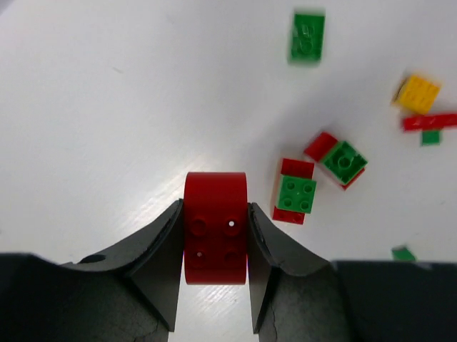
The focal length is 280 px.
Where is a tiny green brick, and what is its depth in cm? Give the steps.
Location: (307, 39)
Edges: (305, 61), (309, 13)
Size in pixels = sqrt((309 - 305)**2 + (61 - 13)**2) = 48 px
Physical size ~ 4.9 cm
Depth = focal length * physical size / size in pixels = 280 * 4.9 / 48 = 28.6 cm
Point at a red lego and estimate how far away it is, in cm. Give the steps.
Location: (215, 196)
Edges: (215, 173), (215, 283)
Size in pixels = 283 - 173 = 110 px
Physical size ~ 5.8 cm
Depth = focal length * physical size / size in pixels = 280 * 5.8 / 110 = 14.8 cm
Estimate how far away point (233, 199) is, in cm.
14.1
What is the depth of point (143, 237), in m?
0.094
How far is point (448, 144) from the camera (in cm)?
30.7
